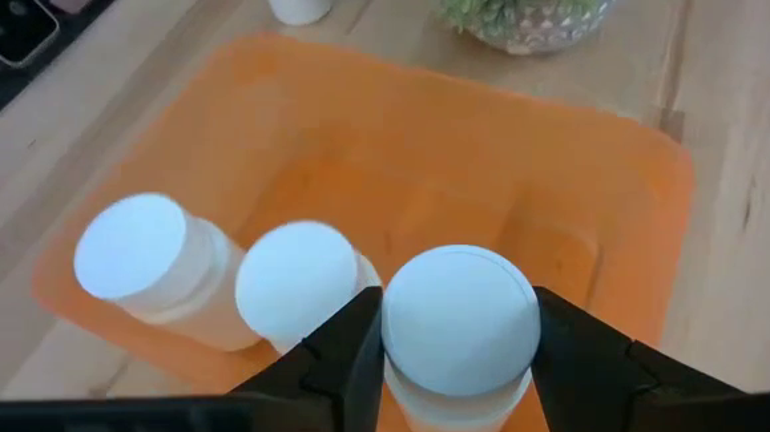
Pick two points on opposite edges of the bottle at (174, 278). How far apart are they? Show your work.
Physical size ≈ 3.6 cm
Endpoints: (151, 324), (204, 221)
Size in pixels = √((204 − 151)² + (324 − 221)²) = 116 px
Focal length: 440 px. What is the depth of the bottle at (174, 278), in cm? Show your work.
Depth = focal length × physical size ÷ size in pixels = 440 × 3.6 ÷ 116 = 13.7 cm
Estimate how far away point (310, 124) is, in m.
0.217
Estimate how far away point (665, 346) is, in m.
0.172
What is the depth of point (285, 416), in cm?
4.5
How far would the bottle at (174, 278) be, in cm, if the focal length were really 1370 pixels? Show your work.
Depth = focal length × physical size ÷ size in pixels = 1370 × 3.6 ÷ 116 = 42.5 cm
